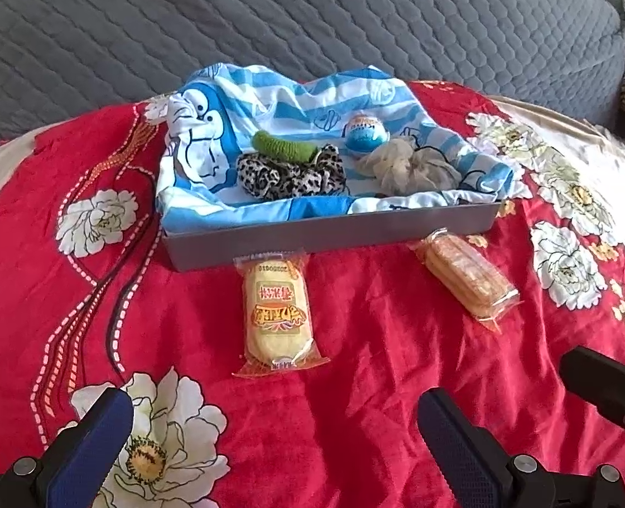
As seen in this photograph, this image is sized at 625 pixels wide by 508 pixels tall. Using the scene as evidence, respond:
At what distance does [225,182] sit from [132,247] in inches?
4.58

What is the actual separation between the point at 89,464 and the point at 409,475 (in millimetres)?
166

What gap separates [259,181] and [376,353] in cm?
17.6

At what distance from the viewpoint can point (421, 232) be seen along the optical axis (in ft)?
0.953

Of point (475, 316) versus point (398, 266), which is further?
point (398, 266)

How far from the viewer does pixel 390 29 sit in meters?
0.596

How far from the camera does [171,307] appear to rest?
235 millimetres

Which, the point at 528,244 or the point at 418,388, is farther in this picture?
the point at 528,244

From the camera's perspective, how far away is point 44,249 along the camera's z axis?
0.246 meters

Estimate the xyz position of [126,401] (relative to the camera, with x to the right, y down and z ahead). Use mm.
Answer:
(-59, 46, 91)

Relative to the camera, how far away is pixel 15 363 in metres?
0.173

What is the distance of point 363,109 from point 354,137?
82mm

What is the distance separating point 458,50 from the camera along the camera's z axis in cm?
65.3

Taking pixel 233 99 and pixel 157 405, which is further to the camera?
pixel 233 99

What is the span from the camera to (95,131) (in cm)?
39.8

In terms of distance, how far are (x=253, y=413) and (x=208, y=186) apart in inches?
8.87

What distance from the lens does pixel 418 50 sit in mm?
636

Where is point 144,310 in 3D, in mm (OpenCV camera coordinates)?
(-123, 39, 230)

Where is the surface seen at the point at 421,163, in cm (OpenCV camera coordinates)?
(10.2, -8.5, 30.4)

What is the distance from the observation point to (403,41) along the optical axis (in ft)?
2.022

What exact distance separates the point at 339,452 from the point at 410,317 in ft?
0.358

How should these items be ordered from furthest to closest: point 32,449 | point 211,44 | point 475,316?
point 211,44
point 475,316
point 32,449

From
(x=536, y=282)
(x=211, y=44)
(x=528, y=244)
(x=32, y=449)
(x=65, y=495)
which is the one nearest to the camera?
(x=65, y=495)
